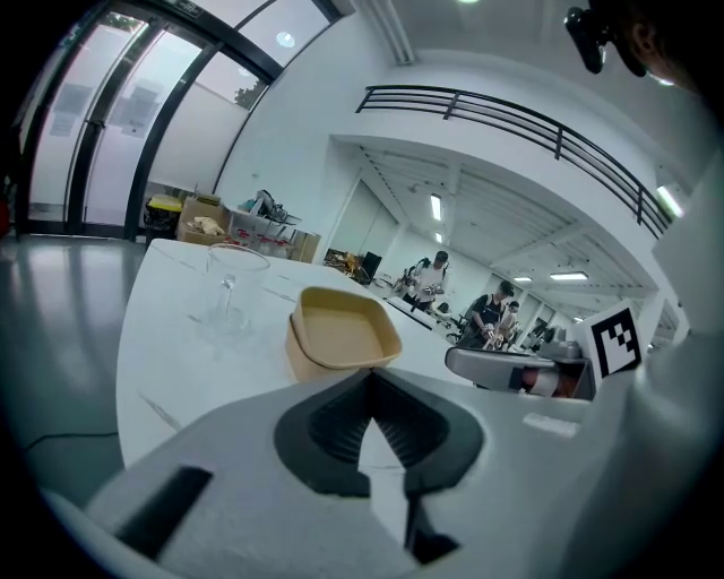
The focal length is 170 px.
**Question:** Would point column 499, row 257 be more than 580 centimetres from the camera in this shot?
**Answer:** nope

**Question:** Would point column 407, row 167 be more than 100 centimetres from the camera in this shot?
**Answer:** yep

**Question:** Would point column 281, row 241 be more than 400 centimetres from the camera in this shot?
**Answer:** nope

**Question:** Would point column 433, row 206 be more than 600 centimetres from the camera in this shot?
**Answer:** nope

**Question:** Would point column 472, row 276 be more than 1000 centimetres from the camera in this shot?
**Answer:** nope

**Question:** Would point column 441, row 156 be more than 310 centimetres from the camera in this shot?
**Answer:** nope

